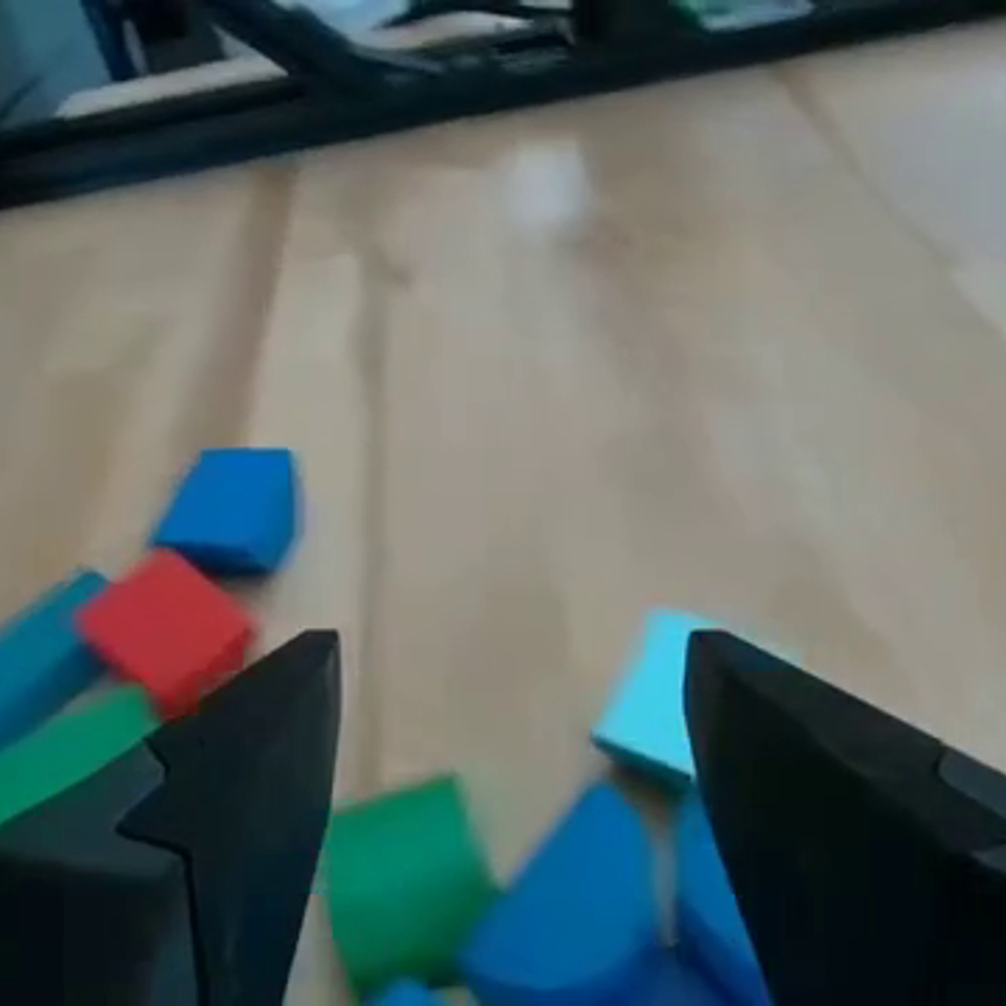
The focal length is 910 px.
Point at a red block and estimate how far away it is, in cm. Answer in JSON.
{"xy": [171, 621], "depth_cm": 21.9}
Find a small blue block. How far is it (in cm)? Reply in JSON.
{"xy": [227, 504], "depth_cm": 24.4}
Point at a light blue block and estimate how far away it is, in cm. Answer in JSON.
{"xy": [652, 697], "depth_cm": 18.4}
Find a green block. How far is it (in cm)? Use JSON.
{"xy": [401, 836], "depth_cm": 17.2}
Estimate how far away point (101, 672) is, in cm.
23.2
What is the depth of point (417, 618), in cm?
23.2
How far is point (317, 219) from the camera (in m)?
0.412
